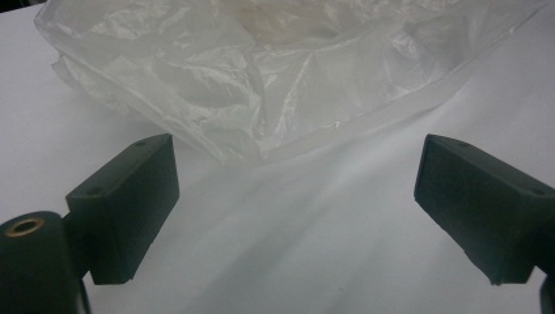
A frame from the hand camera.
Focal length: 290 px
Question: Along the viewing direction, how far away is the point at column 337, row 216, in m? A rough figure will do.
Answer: approx. 0.14 m

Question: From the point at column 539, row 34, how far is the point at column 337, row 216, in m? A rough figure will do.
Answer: approx. 0.31 m

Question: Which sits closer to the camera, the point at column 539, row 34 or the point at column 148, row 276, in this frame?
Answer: the point at column 148, row 276

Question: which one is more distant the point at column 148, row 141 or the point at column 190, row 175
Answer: the point at column 190, row 175

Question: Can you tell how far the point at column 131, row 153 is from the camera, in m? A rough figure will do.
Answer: approx. 0.08 m

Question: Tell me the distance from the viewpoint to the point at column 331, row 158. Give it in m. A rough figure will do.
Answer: approx. 0.16 m

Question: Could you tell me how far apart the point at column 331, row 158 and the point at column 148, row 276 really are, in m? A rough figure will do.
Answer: approx. 0.11 m

